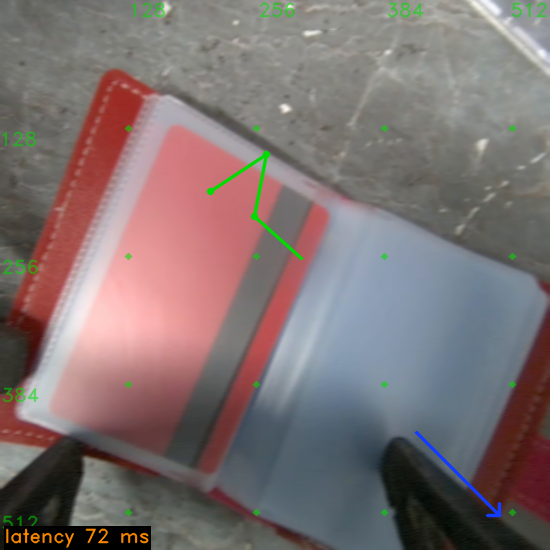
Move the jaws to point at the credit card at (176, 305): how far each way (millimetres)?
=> Left by 16 mm, then up by 40 mm
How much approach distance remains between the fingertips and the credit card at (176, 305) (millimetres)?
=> 15 mm
